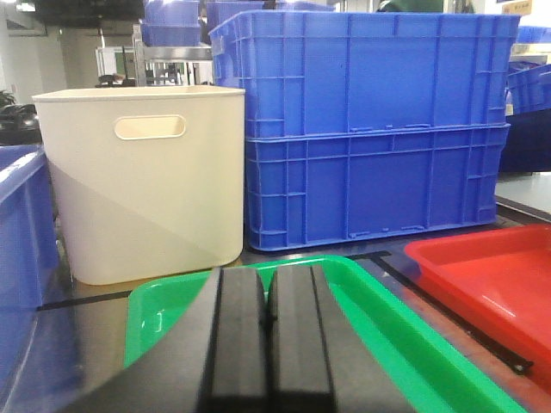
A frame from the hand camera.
The camera's distance to pixel (490, 40) is greater than its distance to pixel (95, 150) by 14.2cm.
The camera is separated from pixel (421, 224) by 66.5cm.
The estimated depth of pixel (403, 266) from the camera is 56.4cm.
